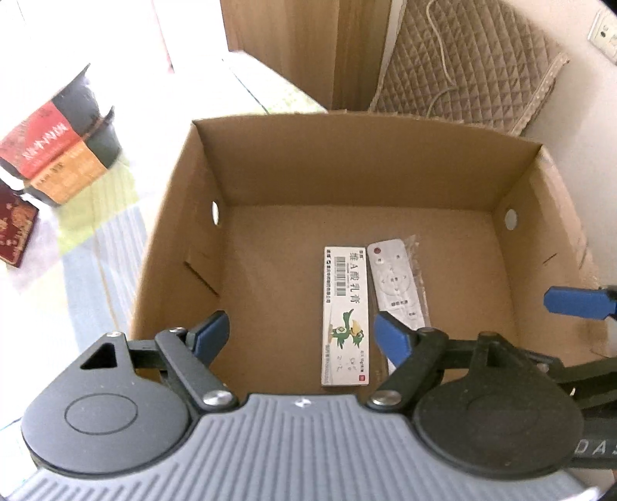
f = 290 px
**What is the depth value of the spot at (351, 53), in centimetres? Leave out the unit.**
68.0

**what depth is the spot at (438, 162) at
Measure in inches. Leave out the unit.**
9.5

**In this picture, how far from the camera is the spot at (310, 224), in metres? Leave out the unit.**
0.306

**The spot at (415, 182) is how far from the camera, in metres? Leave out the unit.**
0.270

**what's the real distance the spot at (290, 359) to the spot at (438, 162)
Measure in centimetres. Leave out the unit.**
22.8

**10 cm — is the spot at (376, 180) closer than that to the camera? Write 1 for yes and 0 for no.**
0

